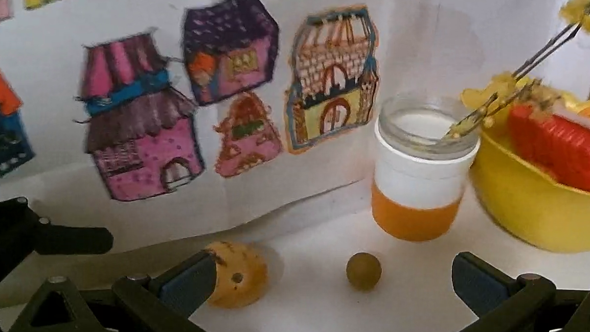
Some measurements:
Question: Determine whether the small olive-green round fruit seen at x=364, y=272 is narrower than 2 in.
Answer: Yes

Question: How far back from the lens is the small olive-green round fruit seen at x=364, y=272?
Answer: 0.260 m

